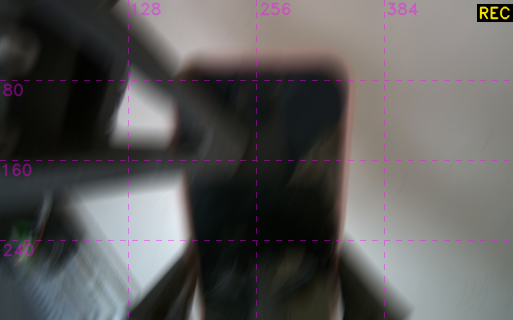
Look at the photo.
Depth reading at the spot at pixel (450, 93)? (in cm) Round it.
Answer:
approx. 24 centimeters
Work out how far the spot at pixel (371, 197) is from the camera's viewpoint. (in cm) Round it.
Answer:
approx. 24 centimeters
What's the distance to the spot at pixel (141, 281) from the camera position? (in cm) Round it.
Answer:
approx. 27 centimeters
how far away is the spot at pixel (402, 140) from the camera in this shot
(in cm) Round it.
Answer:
approx. 24 centimeters
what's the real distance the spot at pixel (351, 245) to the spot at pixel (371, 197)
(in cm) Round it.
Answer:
approx. 6 centimeters
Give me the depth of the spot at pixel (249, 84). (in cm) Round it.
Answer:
approx. 8 centimeters
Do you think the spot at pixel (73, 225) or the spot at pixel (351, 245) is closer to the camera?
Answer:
the spot at pixel (351, 245)
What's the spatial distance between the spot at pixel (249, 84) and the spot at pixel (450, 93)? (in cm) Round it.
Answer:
approx. 31 centimeters
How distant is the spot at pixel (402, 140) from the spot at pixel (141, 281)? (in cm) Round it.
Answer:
approx. 42 centimeters
